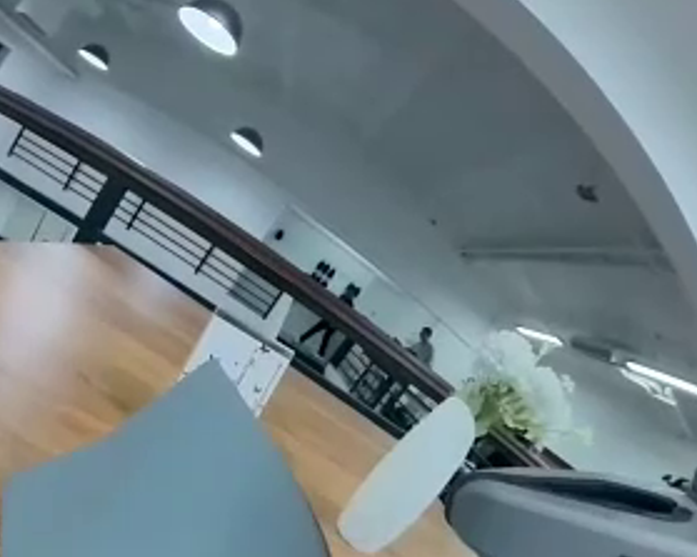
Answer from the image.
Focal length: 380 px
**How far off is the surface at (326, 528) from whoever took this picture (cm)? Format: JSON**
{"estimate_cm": 35.0}

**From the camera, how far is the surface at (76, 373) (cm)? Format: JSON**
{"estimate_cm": 31.5}

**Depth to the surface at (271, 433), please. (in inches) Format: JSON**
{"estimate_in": 20.0}

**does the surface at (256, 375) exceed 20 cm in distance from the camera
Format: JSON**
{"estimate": true}

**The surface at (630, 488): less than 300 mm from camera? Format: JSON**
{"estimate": true}

